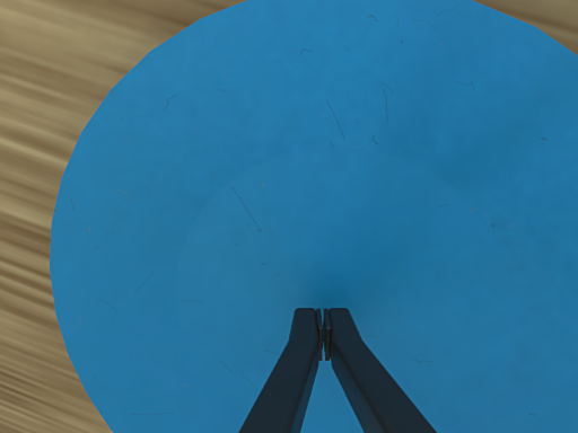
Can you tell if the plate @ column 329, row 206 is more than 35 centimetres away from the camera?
No
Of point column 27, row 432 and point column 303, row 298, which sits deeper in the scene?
Point column 27, row 432 is deeper.
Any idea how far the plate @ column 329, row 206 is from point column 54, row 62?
~11.5 centimetres
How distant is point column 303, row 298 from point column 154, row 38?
Around 10.8 centimetres.
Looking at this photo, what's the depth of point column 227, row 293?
Close to 17.4 centimetres.
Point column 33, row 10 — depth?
About 16.0 centimetres from the camera.
